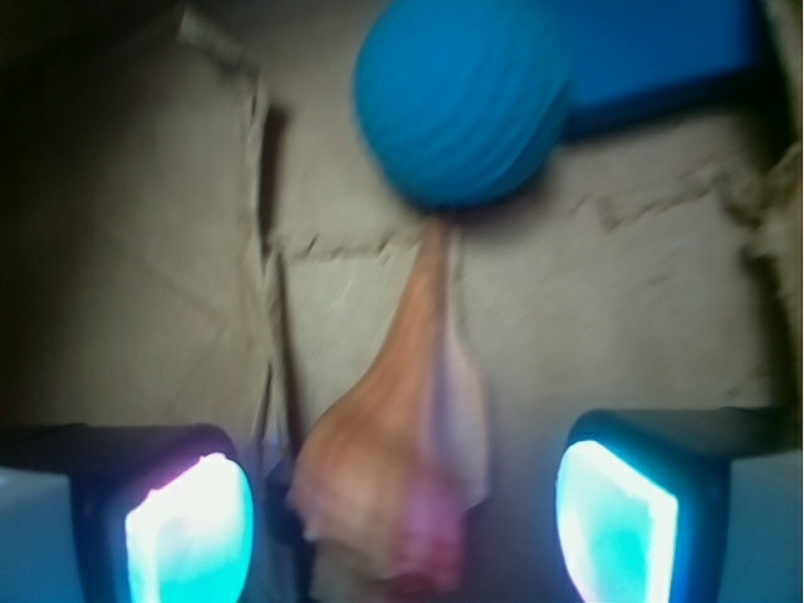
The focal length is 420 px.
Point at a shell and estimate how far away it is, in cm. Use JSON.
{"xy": [392, 467], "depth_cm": 6.6}
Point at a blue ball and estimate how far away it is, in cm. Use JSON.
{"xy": [461, 81], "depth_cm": 7.1}
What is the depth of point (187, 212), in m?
0.099
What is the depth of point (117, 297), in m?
0.100
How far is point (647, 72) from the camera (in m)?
0.079
